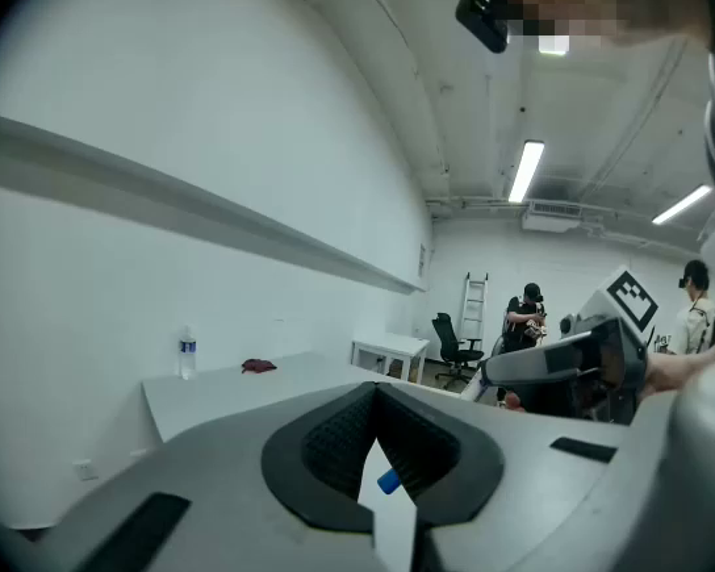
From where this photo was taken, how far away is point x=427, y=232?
approximately 3.570 m

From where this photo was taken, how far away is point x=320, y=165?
approximately 0.957 m

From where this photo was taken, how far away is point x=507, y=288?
approximately 3.261 m

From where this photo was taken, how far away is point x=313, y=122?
approximately 0.858 m

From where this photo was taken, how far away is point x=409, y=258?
approximately 2.569 m

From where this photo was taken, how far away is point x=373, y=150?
approximately 1.465 m

